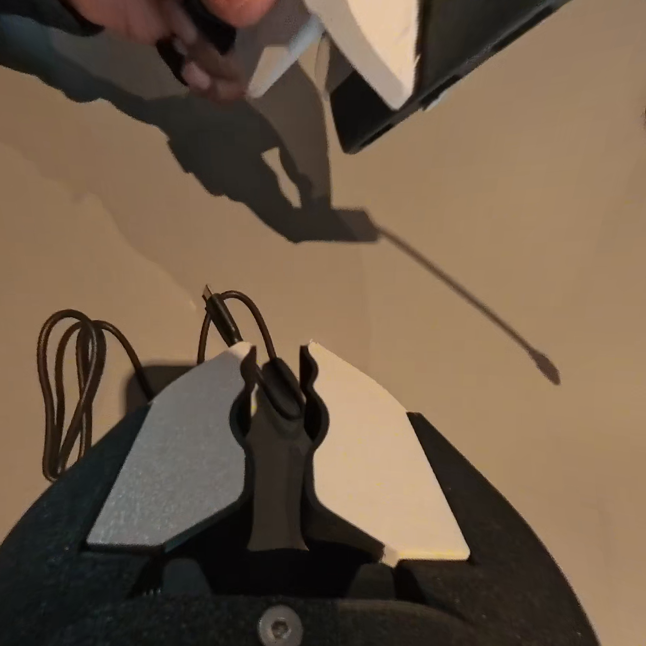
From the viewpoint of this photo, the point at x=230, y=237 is 20.8 centimetres away.
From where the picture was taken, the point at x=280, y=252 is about 21.2 centimetres away.
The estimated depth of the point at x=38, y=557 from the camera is 5.1 centimetres.
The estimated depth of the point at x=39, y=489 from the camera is 14.2 centimetres.
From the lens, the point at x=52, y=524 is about 5.6 centimetres away.
